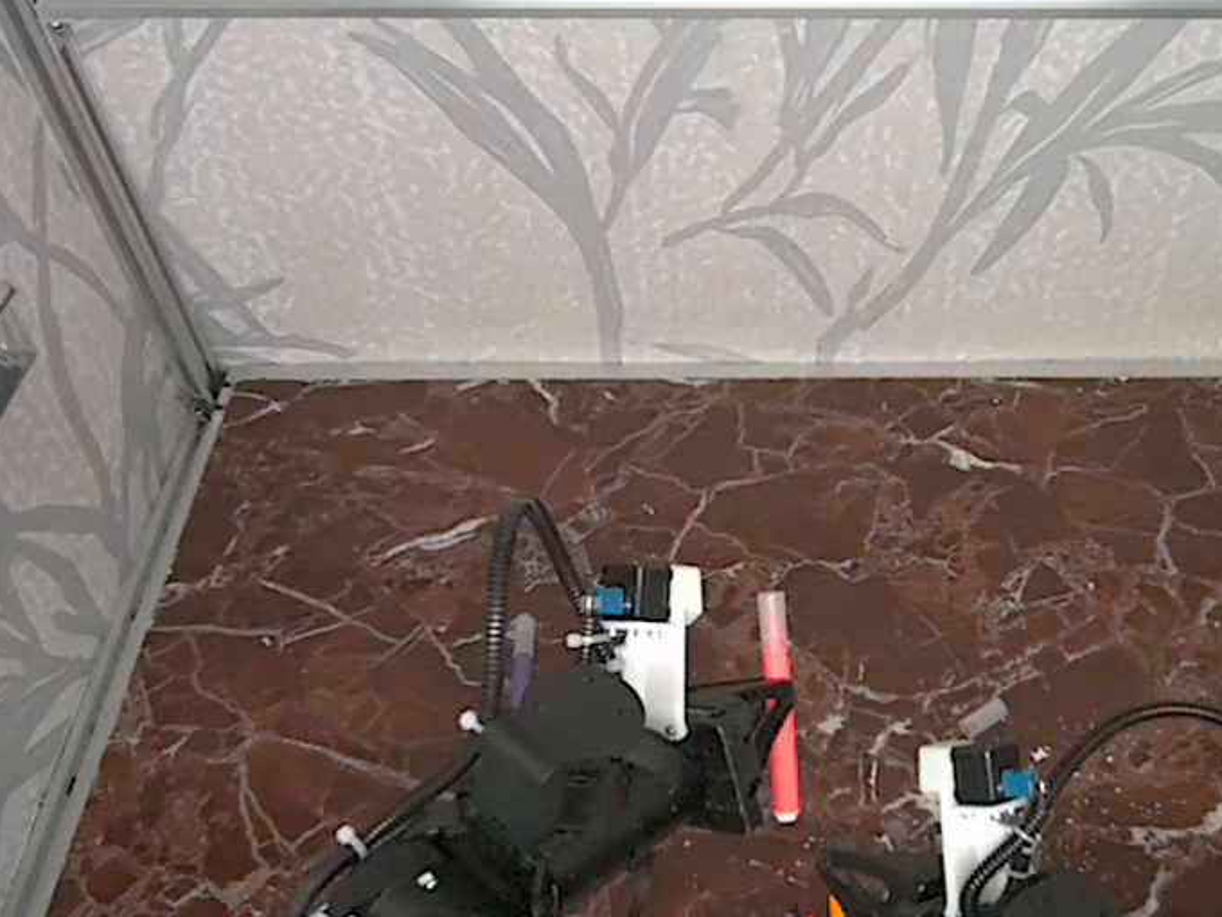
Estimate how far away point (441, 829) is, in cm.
62.2
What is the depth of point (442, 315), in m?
1.226
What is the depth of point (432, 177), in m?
1.111
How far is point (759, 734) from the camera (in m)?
0.747
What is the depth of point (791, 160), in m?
1.114
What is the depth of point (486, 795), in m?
0.589
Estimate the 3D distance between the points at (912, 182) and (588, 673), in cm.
65.7
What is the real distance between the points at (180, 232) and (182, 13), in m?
0.212
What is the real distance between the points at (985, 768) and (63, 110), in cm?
85.4
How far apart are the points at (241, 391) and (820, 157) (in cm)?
58.3
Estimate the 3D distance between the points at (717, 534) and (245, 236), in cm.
49.0
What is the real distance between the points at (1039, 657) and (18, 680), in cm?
78.1
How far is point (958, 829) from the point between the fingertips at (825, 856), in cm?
10.9
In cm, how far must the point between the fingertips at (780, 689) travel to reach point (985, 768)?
13.8
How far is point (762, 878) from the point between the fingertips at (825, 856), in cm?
16.0
